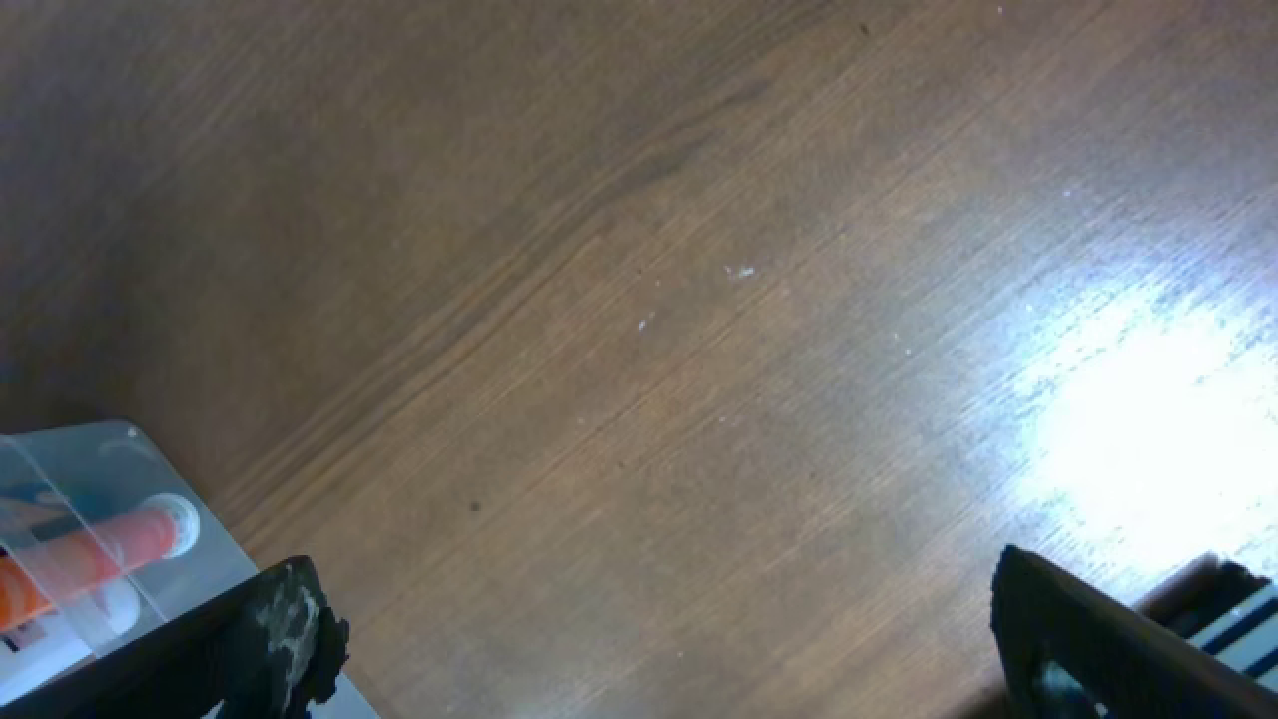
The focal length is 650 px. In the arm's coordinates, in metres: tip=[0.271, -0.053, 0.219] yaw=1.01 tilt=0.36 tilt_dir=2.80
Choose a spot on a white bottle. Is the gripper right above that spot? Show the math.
White bottle: pixel (42, 648)
Going straight down, the gripper lands at: (673, 393)
Offset right in the picture ≈ -0.293 m
Offset up in the picture ≈ -0.119 m
Picture right, in the arm's axes = (cos(yaw), sin(yaw)) = (cos(1.01), sin(1.01)) = (0.532, 0.847)
Picture up, in the arm's axes = (-sin(yaw), cos(yaw)) = (-0.847, 0.532)
Move = offset right × picture right + offset up × picture up = -0.293 × (0.532, 0.847) + (-0.119) × (-0.847, 0.532) = (-0.055, -0.311) m
Target = tip + move = (0.271, -0.053) + (-0.055, -0.311) = (0.216, -0.364) m
Length of the move = √((-0.055)² + (-0.311)²) = 0.316 m
Lined up (within 0.02 m)? 0.316 ≥ 0.02, so no
